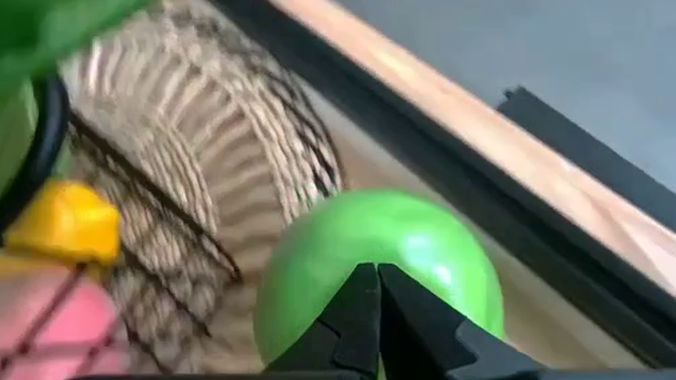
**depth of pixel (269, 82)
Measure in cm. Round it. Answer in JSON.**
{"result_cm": 21}

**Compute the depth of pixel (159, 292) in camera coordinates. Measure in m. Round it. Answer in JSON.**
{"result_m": 0.19}

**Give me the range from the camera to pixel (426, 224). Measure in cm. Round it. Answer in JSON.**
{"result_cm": 11}

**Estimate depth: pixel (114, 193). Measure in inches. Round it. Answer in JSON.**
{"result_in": 8}

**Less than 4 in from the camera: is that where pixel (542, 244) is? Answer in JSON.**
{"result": false}

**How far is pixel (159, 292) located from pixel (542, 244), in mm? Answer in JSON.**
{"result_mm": 158}

